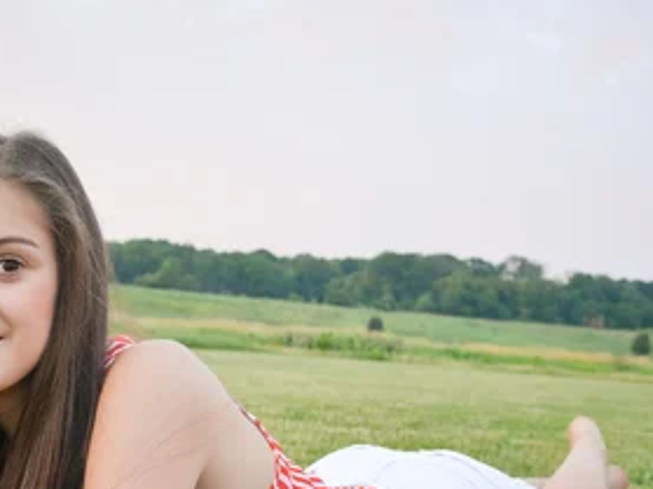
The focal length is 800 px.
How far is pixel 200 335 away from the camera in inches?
1402

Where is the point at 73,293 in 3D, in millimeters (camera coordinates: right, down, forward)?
(-690, 136, 2150)

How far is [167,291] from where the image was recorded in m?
52.0

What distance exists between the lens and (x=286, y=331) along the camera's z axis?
131 feet

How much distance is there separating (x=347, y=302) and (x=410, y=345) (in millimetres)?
20294

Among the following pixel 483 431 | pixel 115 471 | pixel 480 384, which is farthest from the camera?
pixel 480 384

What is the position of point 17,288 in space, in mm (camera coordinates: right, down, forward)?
(-806, 117, 2050)

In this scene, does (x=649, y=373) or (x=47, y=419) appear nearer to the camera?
(x=47, y=419)

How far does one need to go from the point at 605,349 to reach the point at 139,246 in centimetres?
3178

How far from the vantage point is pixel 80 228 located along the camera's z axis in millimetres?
2215

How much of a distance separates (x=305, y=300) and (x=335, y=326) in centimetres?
1309

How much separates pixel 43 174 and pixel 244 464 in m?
0.99

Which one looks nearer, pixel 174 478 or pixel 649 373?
pixel 174 478

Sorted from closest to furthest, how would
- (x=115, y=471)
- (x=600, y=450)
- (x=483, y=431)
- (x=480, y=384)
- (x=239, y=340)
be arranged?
(x=115, y=471) → (x=600, y=450) → (x=483, y=431) → (x=480, y=384) → (x=239, y=340)

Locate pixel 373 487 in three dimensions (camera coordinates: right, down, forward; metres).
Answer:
(0.20, 1.07, 3.45)

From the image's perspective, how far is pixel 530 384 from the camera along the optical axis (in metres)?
23.9

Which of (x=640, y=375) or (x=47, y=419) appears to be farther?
(x=640, y=375)

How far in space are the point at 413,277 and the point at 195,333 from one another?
34.9 metres

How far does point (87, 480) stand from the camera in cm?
185

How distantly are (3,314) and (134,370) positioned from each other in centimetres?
38

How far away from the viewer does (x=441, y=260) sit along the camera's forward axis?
7132 cm

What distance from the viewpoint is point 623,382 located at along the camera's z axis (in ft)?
104

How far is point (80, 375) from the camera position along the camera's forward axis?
2.10m
